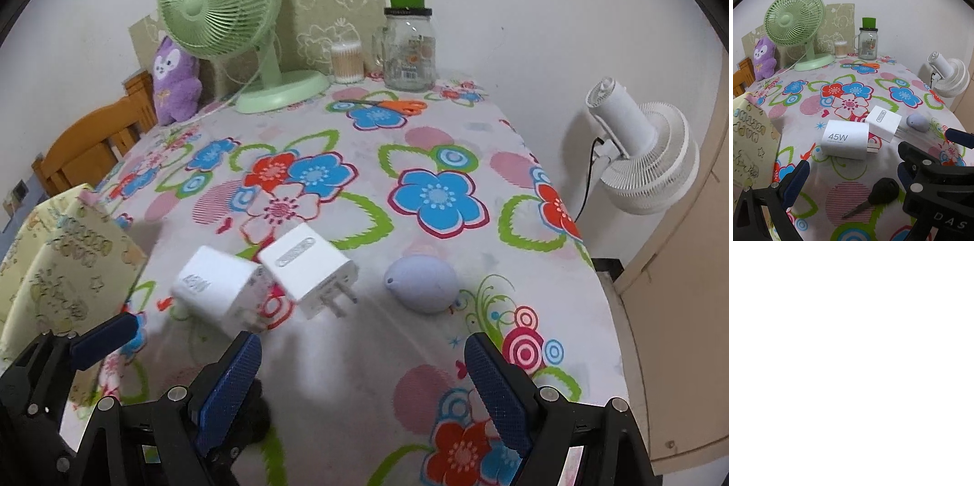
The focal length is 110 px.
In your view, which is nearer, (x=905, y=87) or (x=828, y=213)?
(x=828, y=213)

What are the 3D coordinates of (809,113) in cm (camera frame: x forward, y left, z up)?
(20.2, 8.1, 1.4)

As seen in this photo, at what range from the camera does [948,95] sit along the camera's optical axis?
47.2 cm

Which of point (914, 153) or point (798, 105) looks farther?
point (798, 105)

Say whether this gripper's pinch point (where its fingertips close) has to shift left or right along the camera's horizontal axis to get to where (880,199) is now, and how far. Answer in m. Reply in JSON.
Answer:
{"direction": "right", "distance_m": 0.031}

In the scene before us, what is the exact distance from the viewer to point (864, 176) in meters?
0.126

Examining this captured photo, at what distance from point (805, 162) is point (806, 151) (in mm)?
53

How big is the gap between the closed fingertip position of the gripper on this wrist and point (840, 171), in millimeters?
24

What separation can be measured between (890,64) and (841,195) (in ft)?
1.432

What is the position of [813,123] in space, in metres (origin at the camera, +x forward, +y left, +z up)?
(0.186, 0.067, -0.004)

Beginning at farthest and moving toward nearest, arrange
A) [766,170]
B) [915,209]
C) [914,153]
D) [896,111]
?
[896,111] → [766,170] → [914,153] → [915,209]

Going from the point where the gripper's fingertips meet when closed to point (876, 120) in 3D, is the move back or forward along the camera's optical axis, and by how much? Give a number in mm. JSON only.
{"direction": "forward", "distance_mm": 27}

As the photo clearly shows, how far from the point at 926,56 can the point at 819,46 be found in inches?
25.44

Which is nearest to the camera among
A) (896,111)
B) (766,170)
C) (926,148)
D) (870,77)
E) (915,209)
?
(915,209)

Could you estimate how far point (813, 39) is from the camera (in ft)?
1.097

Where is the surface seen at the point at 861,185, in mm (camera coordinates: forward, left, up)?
(118, -10, -75)

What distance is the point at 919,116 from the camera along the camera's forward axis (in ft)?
0.613

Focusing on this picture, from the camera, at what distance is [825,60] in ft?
1.256

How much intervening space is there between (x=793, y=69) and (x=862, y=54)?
0.290 meters

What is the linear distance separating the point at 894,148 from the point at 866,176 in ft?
0.186

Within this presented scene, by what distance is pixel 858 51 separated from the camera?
0.407 metres

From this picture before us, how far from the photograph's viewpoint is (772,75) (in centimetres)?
38.8

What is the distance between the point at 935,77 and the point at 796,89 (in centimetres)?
67.8

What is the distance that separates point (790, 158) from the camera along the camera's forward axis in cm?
14.0

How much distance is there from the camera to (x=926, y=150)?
144 mm

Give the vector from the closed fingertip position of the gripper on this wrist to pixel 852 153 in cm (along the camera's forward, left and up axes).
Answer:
(0.3, 0.0, 0.6)

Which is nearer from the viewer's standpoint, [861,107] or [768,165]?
[768,165]
